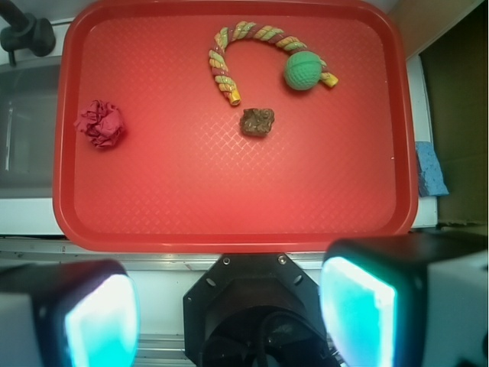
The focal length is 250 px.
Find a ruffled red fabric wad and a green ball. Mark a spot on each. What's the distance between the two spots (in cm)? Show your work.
Ruffled red fabric wad: pixel (101, 124), depth ≈ 26.3 cm
Green ball: pixel (301, 69), depth ≈ 26.8 cm
Offset across the image ≈ 22.2 cm
Depth offset = 26.8 − 26.3 = 0.5 cm
Distance = √(offset across the image² + depth offset²) = √(22.2² + 0.5²) = 22.2 cm
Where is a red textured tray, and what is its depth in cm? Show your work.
Position in the image: (228, 199)
Edge pixels: (56, 126), (412, 126)
Span in pixels = 412 − 56 = 356 px
Physical span ≈ 41.3 cm
Depth = focal length × physical span / span in pixels = 250 × 41.3 / 356 = 29.0 cm
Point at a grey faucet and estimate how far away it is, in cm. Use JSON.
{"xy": [27, 33], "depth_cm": 26.8}
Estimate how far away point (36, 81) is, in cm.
29.7
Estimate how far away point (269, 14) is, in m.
0.305
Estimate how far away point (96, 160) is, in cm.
29.0
